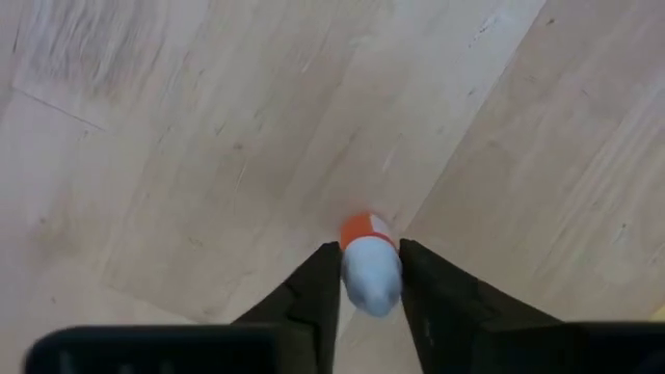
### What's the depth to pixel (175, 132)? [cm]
11.5

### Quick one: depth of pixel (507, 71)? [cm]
11.4

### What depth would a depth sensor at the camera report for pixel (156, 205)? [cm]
12.1

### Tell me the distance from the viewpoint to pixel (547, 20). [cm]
11.0

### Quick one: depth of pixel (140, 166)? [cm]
11.8

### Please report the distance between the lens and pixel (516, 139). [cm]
12.0

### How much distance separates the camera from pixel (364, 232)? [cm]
10.9

